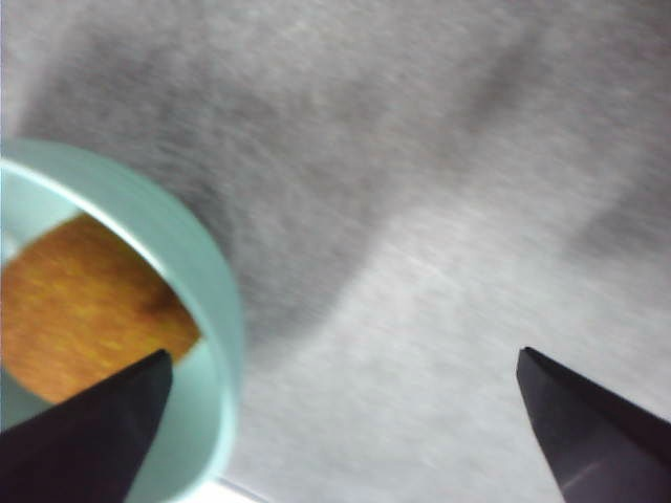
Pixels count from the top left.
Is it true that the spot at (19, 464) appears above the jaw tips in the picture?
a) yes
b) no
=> b
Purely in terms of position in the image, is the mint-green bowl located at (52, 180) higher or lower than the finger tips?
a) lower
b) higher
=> b
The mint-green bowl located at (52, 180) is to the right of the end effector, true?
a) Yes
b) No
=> b
